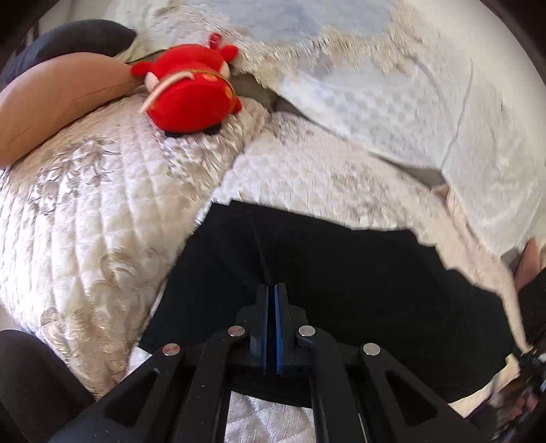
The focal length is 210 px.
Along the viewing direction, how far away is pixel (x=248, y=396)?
4.1 in
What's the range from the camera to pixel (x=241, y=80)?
15.4 in
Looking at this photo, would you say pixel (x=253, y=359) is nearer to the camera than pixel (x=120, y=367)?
Yes
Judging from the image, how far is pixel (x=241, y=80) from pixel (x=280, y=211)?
15.0 in
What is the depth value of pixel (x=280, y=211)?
8.6 in
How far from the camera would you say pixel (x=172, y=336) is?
4.5 in
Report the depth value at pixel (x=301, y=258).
7.1 in
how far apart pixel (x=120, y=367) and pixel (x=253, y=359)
5.2 in
